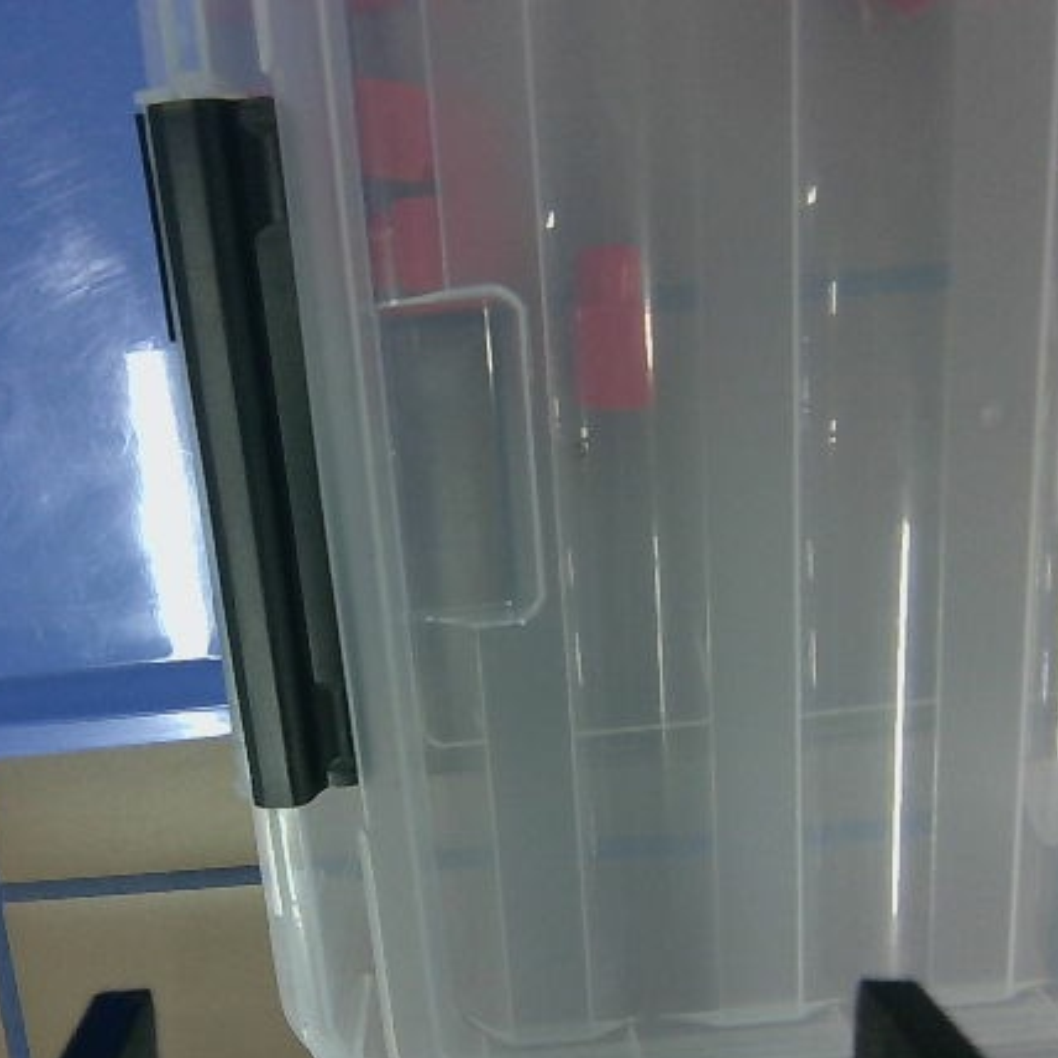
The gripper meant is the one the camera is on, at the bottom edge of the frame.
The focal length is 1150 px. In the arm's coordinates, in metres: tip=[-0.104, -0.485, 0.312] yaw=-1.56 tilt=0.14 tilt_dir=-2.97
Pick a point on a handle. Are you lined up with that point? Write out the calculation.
Handle: at (213, 154)
Spot straight below the gripper: (426, 549)
Error right in the image ≈ -0.051 m
Error up in the image ≈ 0.130 m
Image right, in the arm's axes = (cos(yaw), sin(yaw)) = (cos(-1.56), sin(-1.56)) = (0.011, -1.000)
Image up, in the arm's axes = (-sin(yaw), cos(yaw)) = (1.000, 0.011)
Move = error right × image right + error up × image up = -0.051 × (0.011, -1.000) + 0.130 × (1.000, 0.011) = (0.129, 0.052) m
Target = tip + move = (-0.104, -0.485) + (0.129, 0.052) = (0.025, -0.433) m
Length of the move = √(0.129² + 0.052²) = 0.139 m
Lined up (within 0.02 m)? 0.139 ≥ 0.02, so no
